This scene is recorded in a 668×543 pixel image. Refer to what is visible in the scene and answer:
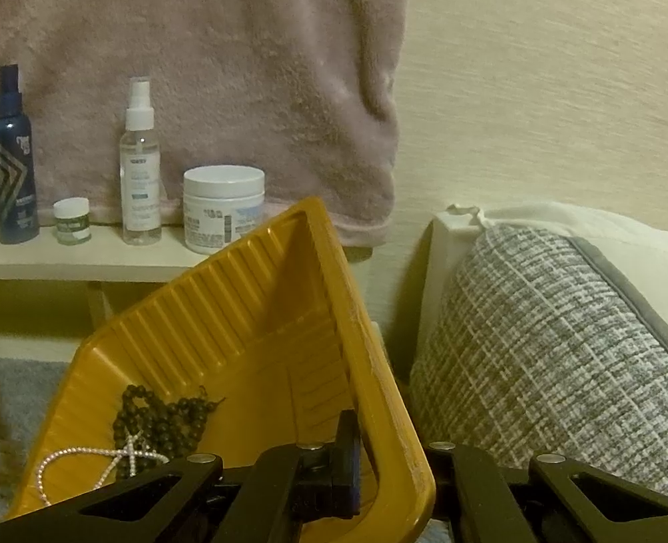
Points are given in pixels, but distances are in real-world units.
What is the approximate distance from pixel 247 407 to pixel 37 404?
18.2 cm

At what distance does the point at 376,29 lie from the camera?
1.170 ft

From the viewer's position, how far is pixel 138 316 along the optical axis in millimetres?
334

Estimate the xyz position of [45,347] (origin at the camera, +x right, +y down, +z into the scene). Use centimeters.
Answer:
(-27.0, 6.5, 40.6)

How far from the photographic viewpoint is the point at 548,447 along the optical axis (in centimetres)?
21.9

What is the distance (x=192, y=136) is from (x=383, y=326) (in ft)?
0.90

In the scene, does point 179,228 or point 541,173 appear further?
point 541,173

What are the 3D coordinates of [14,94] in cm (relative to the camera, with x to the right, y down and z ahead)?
(-26.6, -15.0, 33.4)

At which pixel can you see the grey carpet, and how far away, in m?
(12, 389), 0.334 m

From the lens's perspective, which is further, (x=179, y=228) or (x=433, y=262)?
(x=433, y=262)

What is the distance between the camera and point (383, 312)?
517 mm

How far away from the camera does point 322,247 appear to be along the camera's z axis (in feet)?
0.73

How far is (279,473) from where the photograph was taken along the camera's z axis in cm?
8.3

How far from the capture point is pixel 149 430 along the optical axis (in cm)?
28.9

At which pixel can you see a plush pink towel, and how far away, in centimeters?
(186, 8), 34.5 centimeters

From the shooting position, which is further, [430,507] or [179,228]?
[179,228]

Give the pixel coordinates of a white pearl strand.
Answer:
[82, 450]

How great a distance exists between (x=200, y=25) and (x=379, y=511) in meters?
0.38

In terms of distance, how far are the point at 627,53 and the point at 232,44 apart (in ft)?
1.28

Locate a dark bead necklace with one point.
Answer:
(160, 420)

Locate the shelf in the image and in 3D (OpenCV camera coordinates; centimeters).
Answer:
[41, 258], at (-23.0, -1.4, 34.5)

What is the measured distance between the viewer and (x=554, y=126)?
1.482 feet
